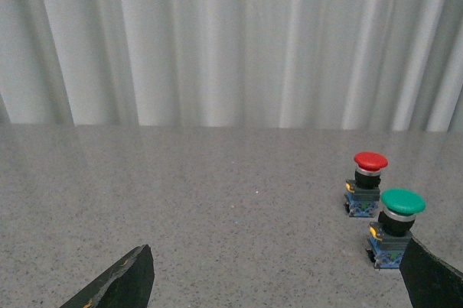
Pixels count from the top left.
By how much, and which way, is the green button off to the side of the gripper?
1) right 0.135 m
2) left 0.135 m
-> 1
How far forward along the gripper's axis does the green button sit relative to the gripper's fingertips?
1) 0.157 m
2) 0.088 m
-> 1
